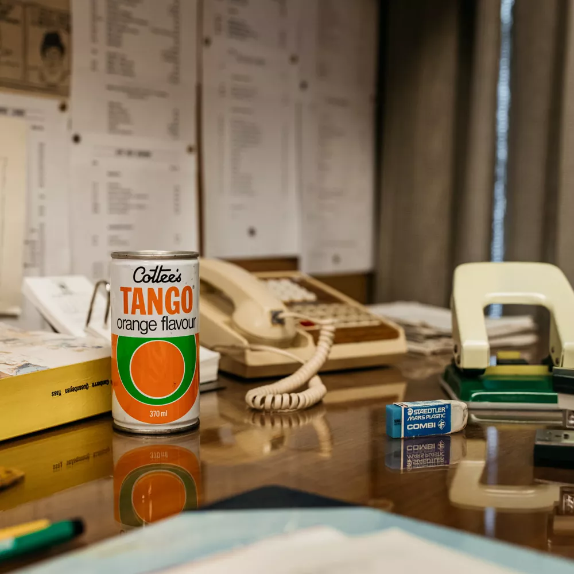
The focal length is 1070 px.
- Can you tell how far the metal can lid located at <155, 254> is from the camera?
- 31.3 inches or so.
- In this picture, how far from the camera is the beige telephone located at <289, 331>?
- The depth is 39.9 inches.
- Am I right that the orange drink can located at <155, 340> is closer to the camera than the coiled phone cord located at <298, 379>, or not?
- yes
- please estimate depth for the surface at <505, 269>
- Close to 38.8 inches.
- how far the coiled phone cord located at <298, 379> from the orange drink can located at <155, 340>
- 7.3 inches or so.
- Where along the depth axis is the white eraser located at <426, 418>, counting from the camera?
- The white eraser located at <426, 418> sits about 32.6 inches away.
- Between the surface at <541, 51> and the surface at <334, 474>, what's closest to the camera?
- Pretty sure it's the surface at <334, 474>.
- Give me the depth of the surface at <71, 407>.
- About 33.2 inches.
